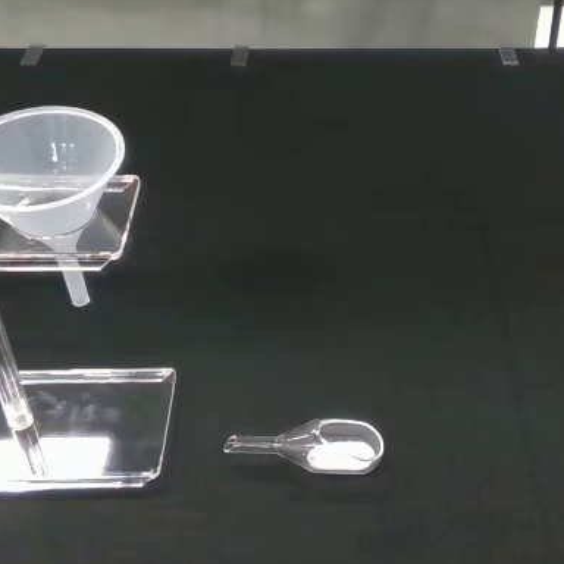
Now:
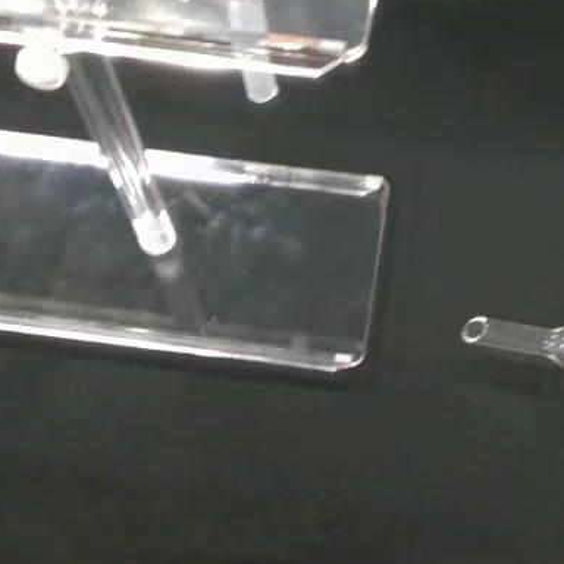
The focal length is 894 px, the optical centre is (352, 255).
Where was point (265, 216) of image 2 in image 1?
[94, 399]
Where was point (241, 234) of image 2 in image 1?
[78, 411]
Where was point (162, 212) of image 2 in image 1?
[23, 400]
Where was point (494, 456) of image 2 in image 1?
[245, 518]
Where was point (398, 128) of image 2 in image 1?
[183, 340]
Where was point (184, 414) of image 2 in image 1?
[40, 523]
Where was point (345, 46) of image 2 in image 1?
[111, 253]
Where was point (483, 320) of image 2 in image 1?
[235, 437]
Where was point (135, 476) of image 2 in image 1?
[7, 563]
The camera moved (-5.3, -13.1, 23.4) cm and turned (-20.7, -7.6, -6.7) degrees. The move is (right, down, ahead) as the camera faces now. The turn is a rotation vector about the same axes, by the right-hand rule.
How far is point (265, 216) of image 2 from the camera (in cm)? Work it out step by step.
Match in image 1: (94, 399)
Lens distortion: small
Corrected for the turn = (94, 399) rotated by (20.7, 7.6, 6.7) degrees = (221, 49)
Disparity in y = 49 - 216 = -167 px
Pixels from centre = 49 - 255 = -206 px
Depth = (focal length · move down - pixels from centre · move ahead) / disparity = (894 · (-13.1) - (-206) · 23.4) / (-167) = (-11711.4 - (-4820.4)) / (-167) = -6891 / (-167) = 41.3 cm
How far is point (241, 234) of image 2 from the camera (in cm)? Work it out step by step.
Match in image 1: (78, 411)
Lens distortion: small
Corrected for the turn = (78, 411) rotated by (20.7, 7.6, 6.7) degrees = (206, 59)
Disparity in y = 59 - 234 = -175 px
Pixels from centre = 59 - 255 = -196 px
Depth = (focal length · move down - pixels from centre · move ahead) / disparity = (894 · (-13.1) - (-196) · 23.4) / (-175) = (-11711.4 - (-4586.4)) / (-175) = -7125 / (-175) = 40.7 cm
